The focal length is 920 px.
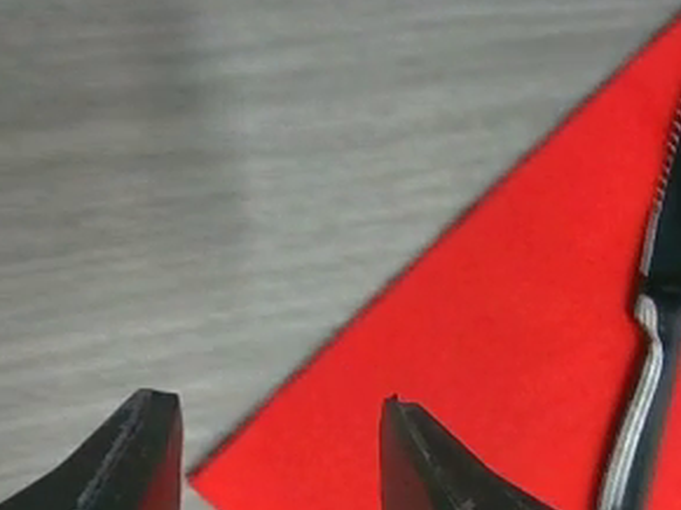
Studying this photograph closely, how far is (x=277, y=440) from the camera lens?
246 mm

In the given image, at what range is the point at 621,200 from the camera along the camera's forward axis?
26.0 centimetres

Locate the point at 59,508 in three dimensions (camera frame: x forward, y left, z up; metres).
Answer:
(0.090, 0.028, -0.026)

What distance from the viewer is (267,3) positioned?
0.712 feet

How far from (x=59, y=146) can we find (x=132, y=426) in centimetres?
10.9

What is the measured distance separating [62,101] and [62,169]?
1.6cm

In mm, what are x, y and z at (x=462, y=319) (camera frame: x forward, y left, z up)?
(254, -33, -18)

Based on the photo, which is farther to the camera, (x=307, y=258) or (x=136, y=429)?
(x=307, y=258)

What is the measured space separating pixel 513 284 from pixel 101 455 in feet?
0.55

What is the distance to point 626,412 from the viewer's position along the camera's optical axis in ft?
0.92

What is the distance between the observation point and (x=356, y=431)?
0.830 feet

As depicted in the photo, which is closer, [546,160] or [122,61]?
[122,61]

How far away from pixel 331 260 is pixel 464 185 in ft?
0.13

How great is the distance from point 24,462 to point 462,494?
0.16 metres

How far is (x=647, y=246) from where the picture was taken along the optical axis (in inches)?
10.40

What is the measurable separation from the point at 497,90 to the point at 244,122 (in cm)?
6.7

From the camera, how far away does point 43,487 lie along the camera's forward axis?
9.7cm

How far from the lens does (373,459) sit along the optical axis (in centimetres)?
25.7

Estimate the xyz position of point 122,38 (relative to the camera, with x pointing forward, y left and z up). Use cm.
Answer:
(20.9, 4.9, 4.9)

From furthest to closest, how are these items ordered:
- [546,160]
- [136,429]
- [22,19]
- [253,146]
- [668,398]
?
[668,398], [546,160], [253,146], [22,19], [136,429]

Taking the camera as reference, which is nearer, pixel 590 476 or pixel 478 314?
pixel 478 314

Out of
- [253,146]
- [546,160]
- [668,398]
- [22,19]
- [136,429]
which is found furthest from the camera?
[668,398]

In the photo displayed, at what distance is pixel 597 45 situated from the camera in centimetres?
24.6
